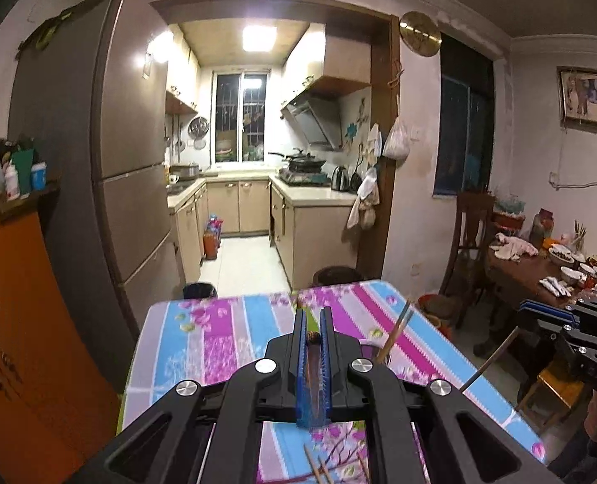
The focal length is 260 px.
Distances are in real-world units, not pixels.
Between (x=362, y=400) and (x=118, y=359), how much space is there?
3.811 feet

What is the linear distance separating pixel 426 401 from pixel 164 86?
1387 mm

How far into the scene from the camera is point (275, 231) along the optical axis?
2.737 meters

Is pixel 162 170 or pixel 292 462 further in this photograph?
pixel 162 170

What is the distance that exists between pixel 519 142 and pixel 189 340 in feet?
8.885

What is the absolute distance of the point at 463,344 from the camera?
1434mm

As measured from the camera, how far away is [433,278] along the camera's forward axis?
1.940 metres

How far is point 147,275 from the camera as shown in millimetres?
920

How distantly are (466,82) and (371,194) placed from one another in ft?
4.438

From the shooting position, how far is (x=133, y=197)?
81.5 cm

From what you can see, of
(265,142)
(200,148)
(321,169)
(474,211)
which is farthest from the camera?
(265,142)

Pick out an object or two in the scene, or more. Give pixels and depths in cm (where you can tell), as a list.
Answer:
- brown chopstick [312, 337]
- cluttered wooden dining table [531, 272]: 86.0 cm
- fridge [124, 151]: 71.4 cm
- flowered tablecloth [212, 338]: 58.2 cm

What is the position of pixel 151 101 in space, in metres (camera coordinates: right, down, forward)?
(-0.638, -0.604, 0.852)

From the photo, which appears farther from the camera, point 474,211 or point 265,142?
point 265,142

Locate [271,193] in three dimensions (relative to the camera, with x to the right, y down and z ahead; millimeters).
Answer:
(-310, -555, 2885)

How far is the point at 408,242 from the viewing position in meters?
1.727

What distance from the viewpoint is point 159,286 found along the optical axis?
1044 mm

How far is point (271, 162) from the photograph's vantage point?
3.532 metres
